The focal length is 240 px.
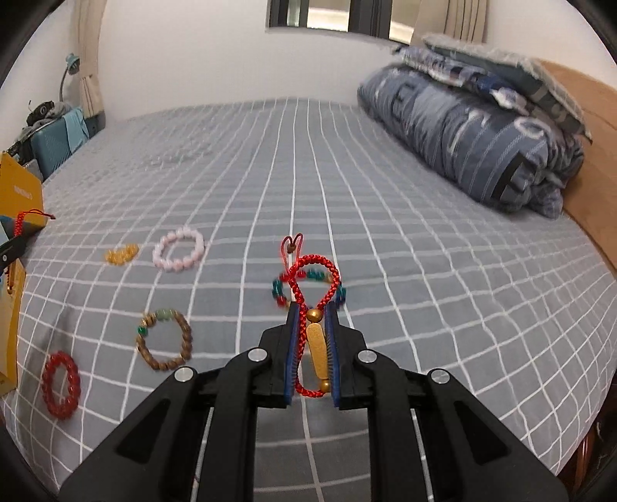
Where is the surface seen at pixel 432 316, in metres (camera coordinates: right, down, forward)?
(0.116, 0.064, 0.210)

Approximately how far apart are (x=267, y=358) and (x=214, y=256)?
0.204 metres

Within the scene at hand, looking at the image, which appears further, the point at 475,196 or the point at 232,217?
the point at 475,196

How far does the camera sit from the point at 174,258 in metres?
0.241

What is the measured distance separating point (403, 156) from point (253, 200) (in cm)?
51.1

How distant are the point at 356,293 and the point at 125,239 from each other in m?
0.316

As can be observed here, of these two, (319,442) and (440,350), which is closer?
(319,442)

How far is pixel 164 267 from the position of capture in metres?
0.223

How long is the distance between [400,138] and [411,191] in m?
0.440

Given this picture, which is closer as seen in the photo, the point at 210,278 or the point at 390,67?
the point at 210,278

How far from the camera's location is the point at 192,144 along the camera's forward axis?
2.013 feet

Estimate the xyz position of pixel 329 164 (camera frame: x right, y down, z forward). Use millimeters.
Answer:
(32, -197, 517)

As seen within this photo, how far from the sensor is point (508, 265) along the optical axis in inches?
10.35

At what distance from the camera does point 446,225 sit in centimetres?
33.1

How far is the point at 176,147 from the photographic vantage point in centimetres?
59.7

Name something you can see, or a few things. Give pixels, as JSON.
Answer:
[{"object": "red bead bracelet", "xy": [60, 384]}]

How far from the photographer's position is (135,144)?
0.635 metres

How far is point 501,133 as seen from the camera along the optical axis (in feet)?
1.073
